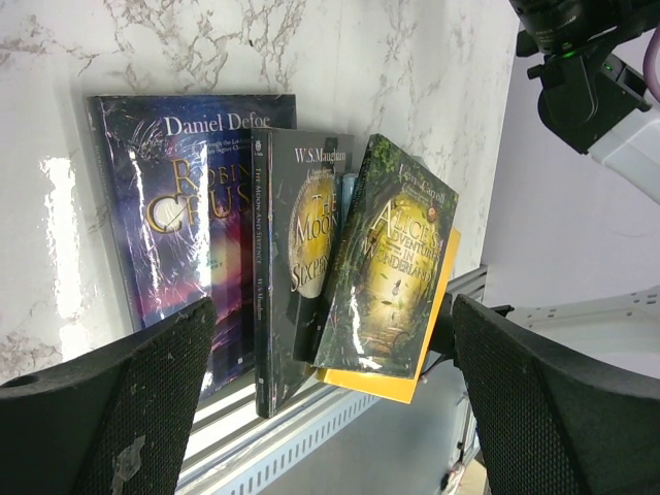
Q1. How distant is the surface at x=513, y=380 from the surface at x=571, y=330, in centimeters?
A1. 43.2cm

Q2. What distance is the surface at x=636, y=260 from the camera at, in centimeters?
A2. 70.6cm

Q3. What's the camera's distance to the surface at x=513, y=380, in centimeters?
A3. 9.3cm

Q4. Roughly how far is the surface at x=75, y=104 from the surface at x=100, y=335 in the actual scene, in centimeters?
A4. 13.8cm

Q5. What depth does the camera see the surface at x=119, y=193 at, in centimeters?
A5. 22.7cm

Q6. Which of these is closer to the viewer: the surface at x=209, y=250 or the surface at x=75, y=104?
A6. the surface at x=75, y=104

